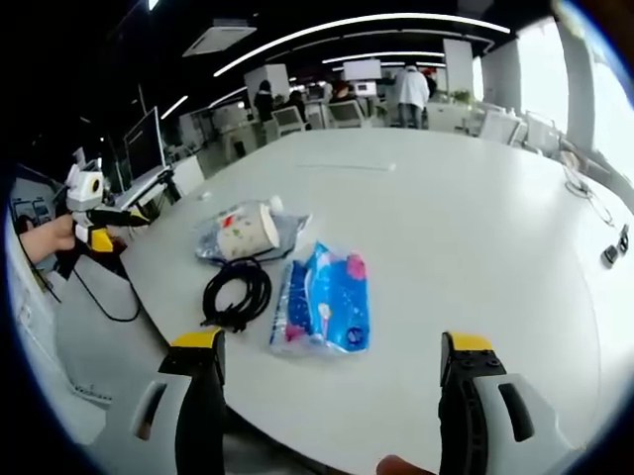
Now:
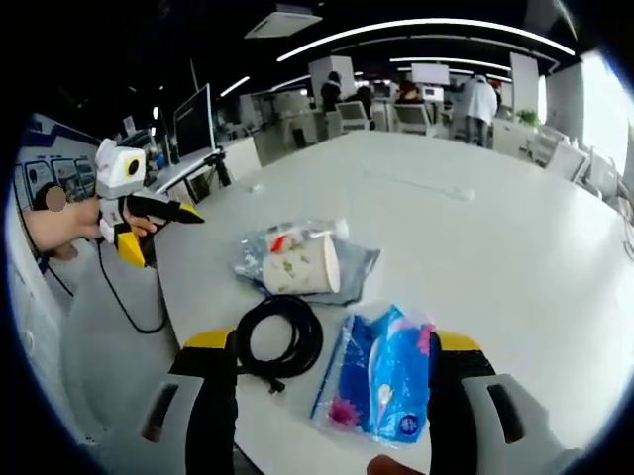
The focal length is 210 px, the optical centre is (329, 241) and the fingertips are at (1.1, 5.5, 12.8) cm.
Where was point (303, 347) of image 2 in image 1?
[256, 294]
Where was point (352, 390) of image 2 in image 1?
[299, 317]
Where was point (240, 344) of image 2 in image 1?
[206, 305]
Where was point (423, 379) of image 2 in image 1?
[360, 299]
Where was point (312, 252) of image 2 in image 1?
[253, 217]
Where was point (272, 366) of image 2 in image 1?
[234, 315]
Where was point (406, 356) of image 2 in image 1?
[340, 282]
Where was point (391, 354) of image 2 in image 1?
[324, 281]
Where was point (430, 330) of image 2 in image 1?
[356, 259]
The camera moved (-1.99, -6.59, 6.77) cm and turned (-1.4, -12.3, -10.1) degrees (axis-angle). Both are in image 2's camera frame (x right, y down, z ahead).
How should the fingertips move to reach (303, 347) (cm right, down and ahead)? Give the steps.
In image 1: (256, 294)
Lens distortion: too large to triangulate
Estimated depth ≈ 20.4 cm
Right of the camera ≈ -2.8 cm
Down from the camera ≈ 11.4 cm
Offset = (right, down, depth) − fingertips = (-2.8, 11.4, 20.4) − (1.1, 5.5, 12.8) = (-3.9, 5.9, 7.6) cm
Between the fingers? no
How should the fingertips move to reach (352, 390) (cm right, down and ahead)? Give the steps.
In image 1: (299, 317)
Lens distortion: too large to triangulate
Estimated depth ≈ 16.2 cm
Right of the camera ≈ 2.2 cm
Down from the camera ≈ 14.2 cm
Offset = (right, down, depth) − fingertips = (2.2, 14.2, 16.2) − (1.1, 5.5, 12.8) = (1.1, 8.7, 3.4) cm
Between the fingers? no
